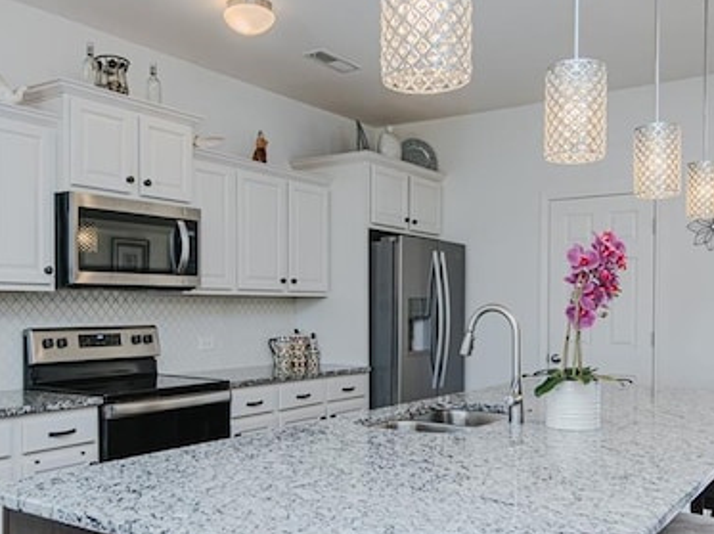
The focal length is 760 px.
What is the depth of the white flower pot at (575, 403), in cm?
226.0
